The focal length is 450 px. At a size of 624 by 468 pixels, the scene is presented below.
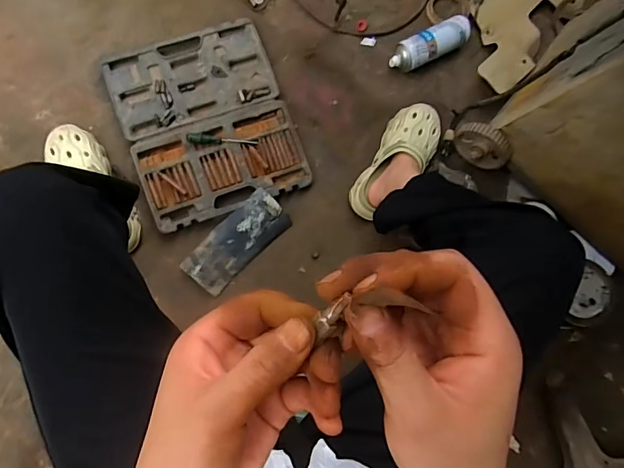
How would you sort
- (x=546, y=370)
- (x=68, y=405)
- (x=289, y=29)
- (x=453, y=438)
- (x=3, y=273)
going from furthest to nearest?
(x=289, y=29), (x=546, y=370), (x=68, y=405), (x=3, y=273), (x=453, y=438)

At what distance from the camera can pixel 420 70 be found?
104.8cm

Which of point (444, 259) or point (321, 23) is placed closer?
point (444, 259)

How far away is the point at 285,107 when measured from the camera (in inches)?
38.00

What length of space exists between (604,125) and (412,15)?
492 mm

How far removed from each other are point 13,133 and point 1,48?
0.608 ft

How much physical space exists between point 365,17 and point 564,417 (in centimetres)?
93.9

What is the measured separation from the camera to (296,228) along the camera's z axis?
3.152 ft

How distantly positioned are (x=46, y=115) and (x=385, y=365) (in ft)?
3.20

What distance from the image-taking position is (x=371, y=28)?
1.04 meters

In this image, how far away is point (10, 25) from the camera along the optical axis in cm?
93.2

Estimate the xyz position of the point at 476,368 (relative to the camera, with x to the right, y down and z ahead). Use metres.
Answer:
(0.069, 0.057, 0.193)

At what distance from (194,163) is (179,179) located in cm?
4.5

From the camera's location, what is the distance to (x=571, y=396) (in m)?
0.89

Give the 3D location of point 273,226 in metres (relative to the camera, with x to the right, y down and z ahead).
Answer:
(-0.083, -0.013, 0.929)

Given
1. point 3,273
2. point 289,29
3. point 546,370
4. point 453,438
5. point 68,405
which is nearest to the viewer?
point 453,438

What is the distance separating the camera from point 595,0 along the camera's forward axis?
1049 mm

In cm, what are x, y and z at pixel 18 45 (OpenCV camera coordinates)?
(-61.6, -39.4, 92.3)

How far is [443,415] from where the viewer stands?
19.0 cm

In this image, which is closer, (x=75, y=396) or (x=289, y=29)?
(x=75, y=396)

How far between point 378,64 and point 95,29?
0.62m

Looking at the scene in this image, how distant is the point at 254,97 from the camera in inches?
37.76
